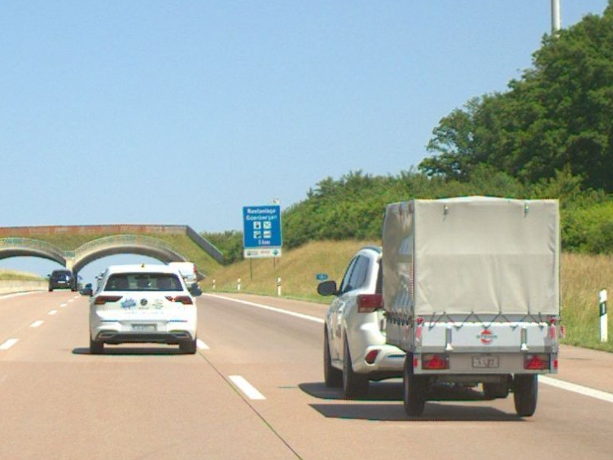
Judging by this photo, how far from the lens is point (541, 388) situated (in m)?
26.0

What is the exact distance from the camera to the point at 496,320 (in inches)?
972

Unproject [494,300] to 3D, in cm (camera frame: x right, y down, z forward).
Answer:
(165, 62, 2468)

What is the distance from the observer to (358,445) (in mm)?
22632

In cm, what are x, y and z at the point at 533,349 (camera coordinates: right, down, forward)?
(199, 105, 2468)

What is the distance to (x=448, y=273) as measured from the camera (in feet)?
81.4

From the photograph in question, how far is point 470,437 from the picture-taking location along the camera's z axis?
24.0 metres

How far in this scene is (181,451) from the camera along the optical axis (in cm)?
2202

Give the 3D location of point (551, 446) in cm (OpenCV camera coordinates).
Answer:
(199, 175, 2278)

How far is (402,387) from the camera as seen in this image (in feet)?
96.0

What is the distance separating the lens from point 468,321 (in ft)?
80.9

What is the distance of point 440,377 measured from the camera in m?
29.4
